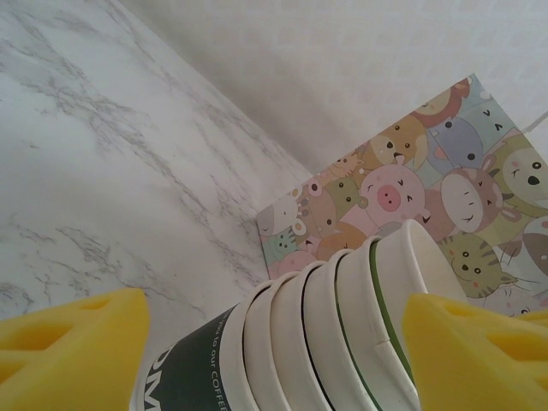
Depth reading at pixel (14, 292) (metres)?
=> Somewhere near 0.190m.
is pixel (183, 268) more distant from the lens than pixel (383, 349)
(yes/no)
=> yes
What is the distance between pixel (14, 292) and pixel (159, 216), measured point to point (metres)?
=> They're about 0.126m apart.
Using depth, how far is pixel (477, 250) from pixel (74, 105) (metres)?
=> They're about 0.353m apart.
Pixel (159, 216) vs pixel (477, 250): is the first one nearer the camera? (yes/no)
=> no
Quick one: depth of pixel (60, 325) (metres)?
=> Pixel (60, 325) sits about 0.071m away.
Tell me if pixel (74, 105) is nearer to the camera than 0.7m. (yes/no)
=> yes
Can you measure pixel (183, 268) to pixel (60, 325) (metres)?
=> About 0.227m apart.
